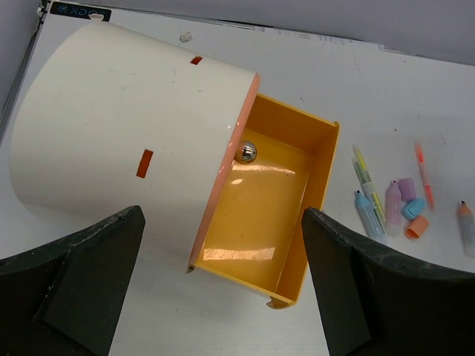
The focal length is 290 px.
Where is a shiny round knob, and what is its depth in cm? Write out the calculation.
Pixel: (246, 152)
Opposite edges: (245, 141), (245, 163)
Size in pixels = 163 - 141 = 22 px
Physical size ≈ 2.1 cm
Distance = focal length * physical size / size in pixels = 290 * 2.1 / 22 = 27.7 cm
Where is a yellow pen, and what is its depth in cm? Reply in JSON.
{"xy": [373, 196], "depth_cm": 52.1}
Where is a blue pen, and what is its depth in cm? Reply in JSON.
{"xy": [365, 209], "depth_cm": 50.6}
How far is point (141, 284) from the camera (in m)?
0.411
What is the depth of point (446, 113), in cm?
63.8
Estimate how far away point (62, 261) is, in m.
0.083
